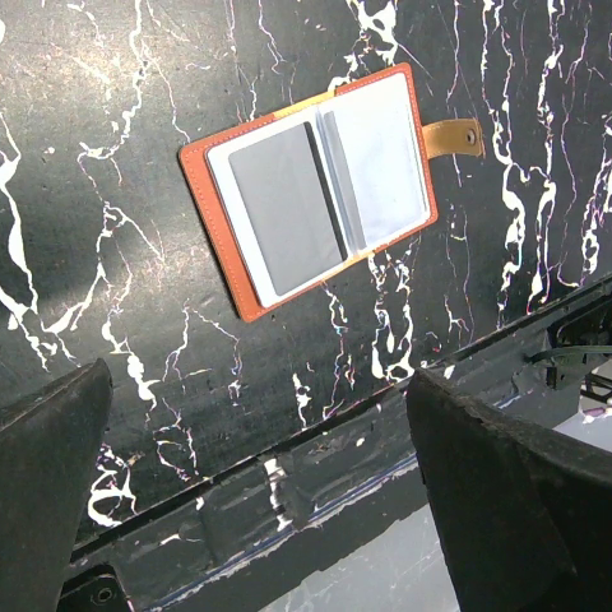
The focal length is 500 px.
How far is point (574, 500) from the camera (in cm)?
6.7
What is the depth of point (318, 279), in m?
0.302
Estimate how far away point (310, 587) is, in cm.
38.6
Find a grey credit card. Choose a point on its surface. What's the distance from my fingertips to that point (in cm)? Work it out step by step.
Where the fingertips would meet: at (256, 373), depth ≈ 14.9 cm
Grey credit card: at (278, 171), depth ≈ 27.3 cm
Forward = object depth - fingertip depth = 27.3 - 14.9 = 12.4 cm
Right of the fingertips ≈ 1.1 cm
Down from the fingertips ≈ -9.4 cm
Straight-line distance = sqrt(forward^2 + right^2 + down^2) = sqrt(12.4^2 + 1.1^2 + (-9.4)^2) = 15.6 cm
